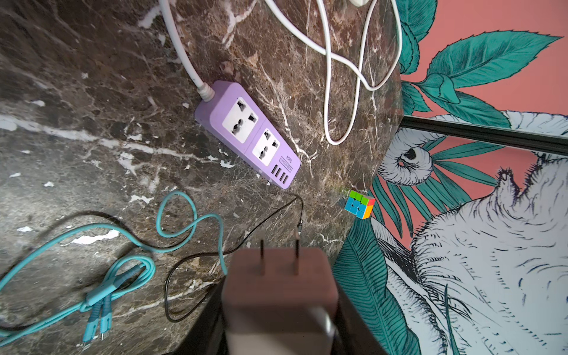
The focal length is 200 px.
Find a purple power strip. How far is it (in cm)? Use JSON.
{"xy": [231, 116], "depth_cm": 19.9}
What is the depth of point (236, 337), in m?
0.07
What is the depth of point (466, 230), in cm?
57.5
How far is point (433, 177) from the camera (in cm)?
67.3
